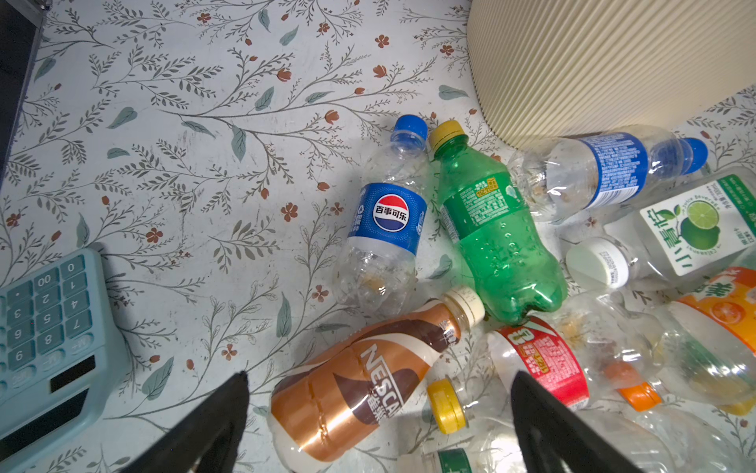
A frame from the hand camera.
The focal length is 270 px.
<question>Which border of the frame, right or left, lies nearest the calculator?</question>
<answer>Left</answer>
<question>Does the green bottle near (x=521, y=283) sit sideways between the blue-labelled bottle near (x=374, y=271) and the image's right edge?</question>
<answer>Yes</answer>
<question>Suppose a calibration error shifted a marker from the calculator to the green bottle near (x=521, y=283). In which direction is the shift, right or left?</question>
<answer>Right</answer>
